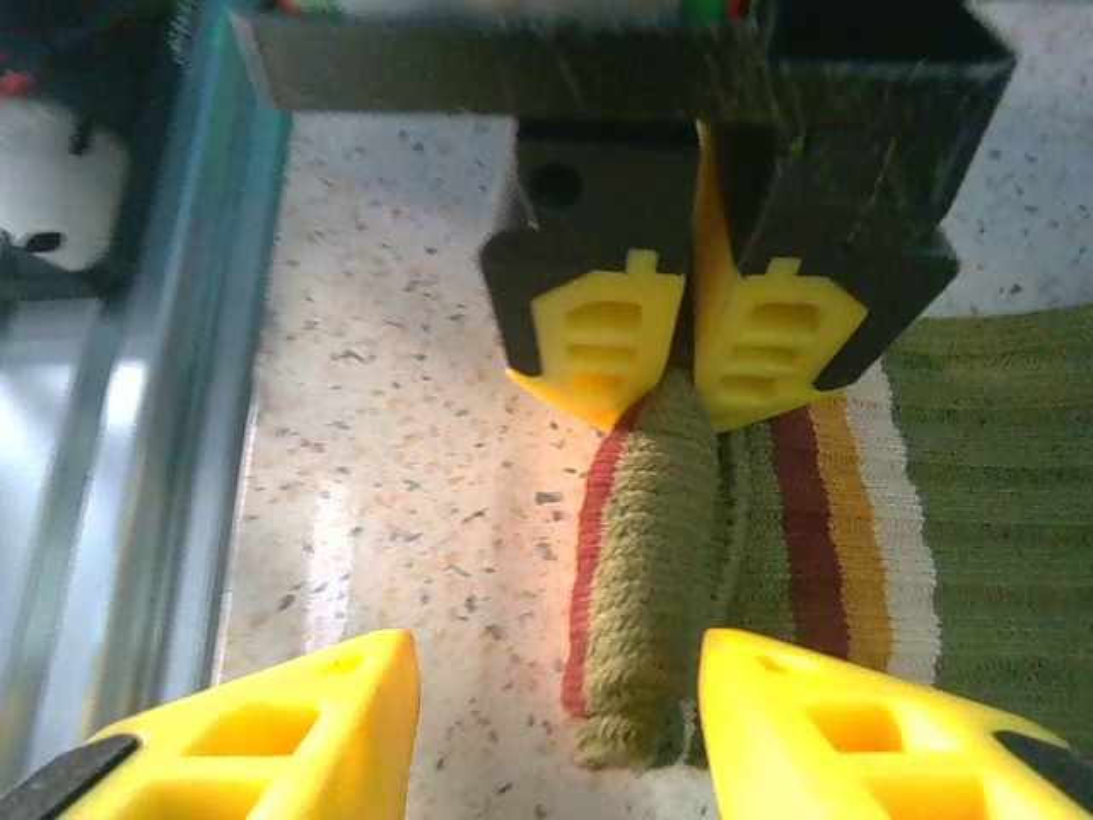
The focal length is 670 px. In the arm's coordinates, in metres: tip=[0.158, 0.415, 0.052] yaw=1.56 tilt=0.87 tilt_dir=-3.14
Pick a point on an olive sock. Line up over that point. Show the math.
Olive sock: at (658, 583)
Going straight down, the gripper lands at: (561, 676)
Gap right in the picture ≈ 0.016 m
Gap up in the picture ≈ 0.013 m
Picture right, in the arm's axes = (cos(yaw), sin(yaw)) = (cos(1.56), sin(1.56)) = (0.011, 1.000)
Picture up, in the arm's axes = (-sin(yaw), cos(yaw)) = (-1.000, 0.011)
Move = gap right × picture right + gap up × picture up = 0.016 × (0.011, 1.000) + 0.013 × (-1.000, 0.011) = (-0.013, 0.016) m
New position = tip + move = (0.158, 0.415) + (-0.013, 0.016) = (0.145, 0.431) m
Distance to move = √((-0.013)² + 0.016²) = 0.021 m
Lined up to begin with (within 0.02 m)? 0.021 ≥ 0.02, so no
